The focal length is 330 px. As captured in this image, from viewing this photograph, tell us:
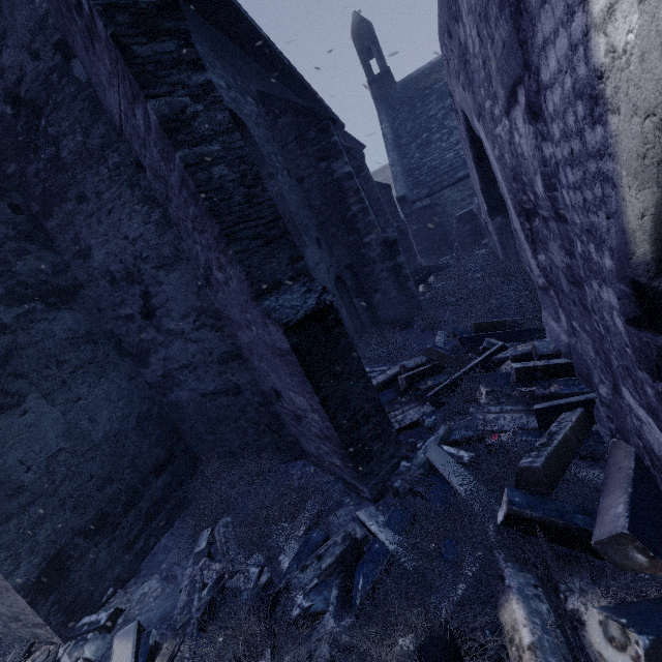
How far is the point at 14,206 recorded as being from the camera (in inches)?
174

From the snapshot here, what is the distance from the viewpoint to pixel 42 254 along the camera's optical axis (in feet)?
14.8

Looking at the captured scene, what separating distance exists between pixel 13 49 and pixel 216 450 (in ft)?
18.7

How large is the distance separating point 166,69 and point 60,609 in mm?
5353

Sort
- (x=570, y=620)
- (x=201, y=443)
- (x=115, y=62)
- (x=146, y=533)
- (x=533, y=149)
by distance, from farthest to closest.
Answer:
(x=201, y=443)
(x=146, y=533)
(x=115, y=62)
(x=533, y=149)
(x=570, y=620)

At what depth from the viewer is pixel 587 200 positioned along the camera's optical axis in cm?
152

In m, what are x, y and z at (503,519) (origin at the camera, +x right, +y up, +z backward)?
(1.11, -1.22, -2.14)

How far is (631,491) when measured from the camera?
6.22ft

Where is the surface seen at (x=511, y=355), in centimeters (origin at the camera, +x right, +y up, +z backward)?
(232, -31, -425)

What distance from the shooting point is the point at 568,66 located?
1.27 metres

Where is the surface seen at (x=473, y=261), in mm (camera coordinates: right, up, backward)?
(4780, 2347, -11125)

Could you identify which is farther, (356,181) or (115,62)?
(356,181)

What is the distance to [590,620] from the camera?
1.40 m

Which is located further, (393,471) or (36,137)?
(36,137)

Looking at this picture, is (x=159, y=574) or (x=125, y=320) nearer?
(x=159, y=574)

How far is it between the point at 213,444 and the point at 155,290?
8.39 ft

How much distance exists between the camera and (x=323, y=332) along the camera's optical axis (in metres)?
3.21

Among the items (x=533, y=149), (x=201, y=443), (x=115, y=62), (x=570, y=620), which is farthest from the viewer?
(x=201, y=443)

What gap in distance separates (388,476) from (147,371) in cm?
392

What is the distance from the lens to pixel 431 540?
2566mm

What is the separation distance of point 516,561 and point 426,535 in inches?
27.7

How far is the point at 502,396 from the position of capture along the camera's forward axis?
3896mm

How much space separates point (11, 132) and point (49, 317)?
239 centimetres
